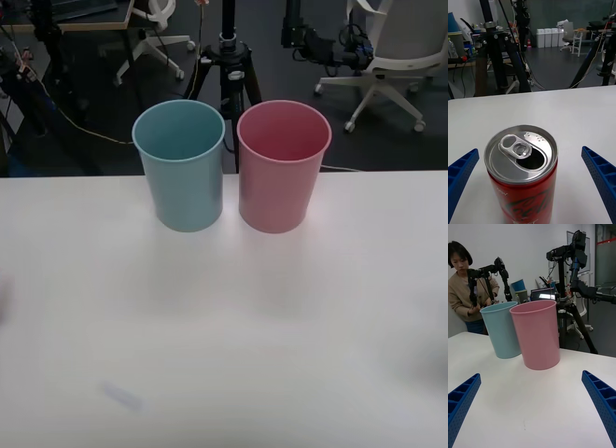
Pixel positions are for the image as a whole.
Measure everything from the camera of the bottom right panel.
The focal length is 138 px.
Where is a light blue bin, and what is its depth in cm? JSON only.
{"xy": [500, 329], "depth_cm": 55.0}
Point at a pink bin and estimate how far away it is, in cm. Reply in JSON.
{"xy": [537, 334], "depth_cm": 43.8}
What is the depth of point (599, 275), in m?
4.73
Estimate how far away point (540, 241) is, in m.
2.57
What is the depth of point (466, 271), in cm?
128.1
